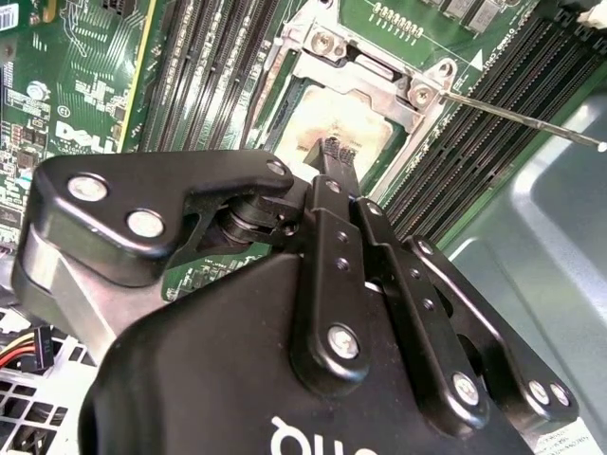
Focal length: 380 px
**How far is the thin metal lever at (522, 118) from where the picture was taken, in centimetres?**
That's 11.9 centimetres.

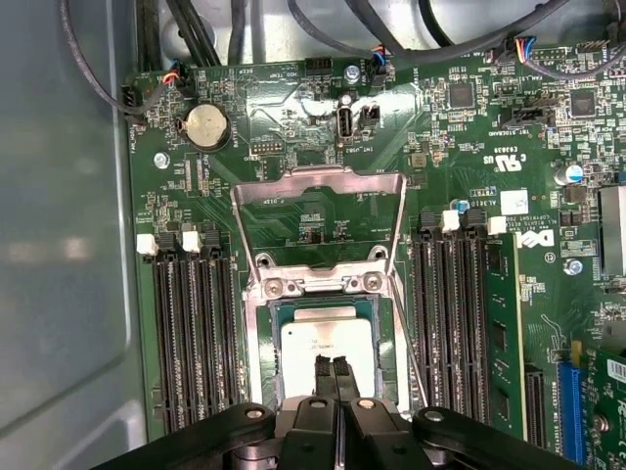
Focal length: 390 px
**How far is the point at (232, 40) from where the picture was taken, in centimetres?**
That's 20.2 centimetres.

